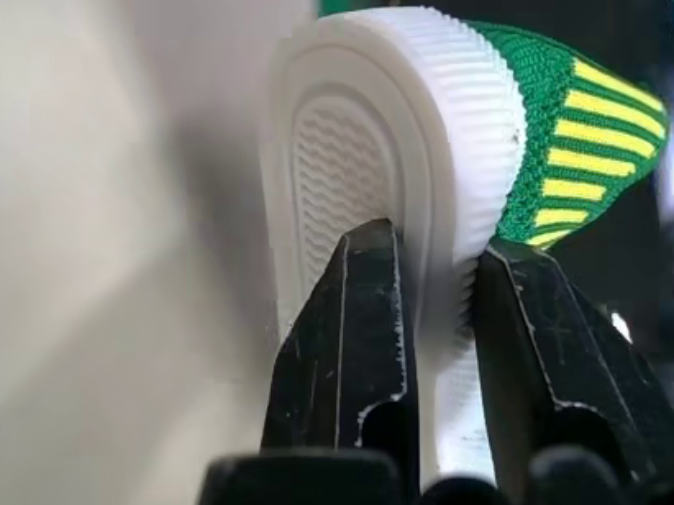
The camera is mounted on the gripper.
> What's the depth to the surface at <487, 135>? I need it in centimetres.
8.6
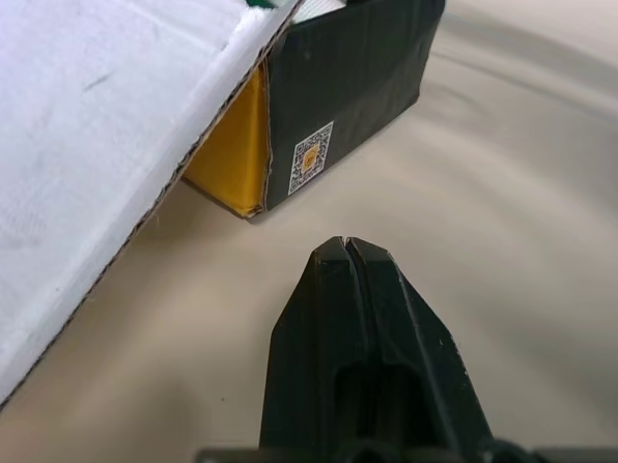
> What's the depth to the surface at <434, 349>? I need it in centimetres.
6.4
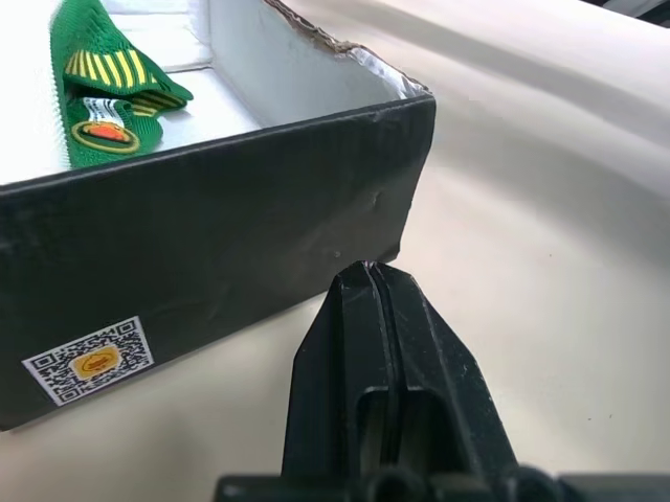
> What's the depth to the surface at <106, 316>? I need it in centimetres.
9.7
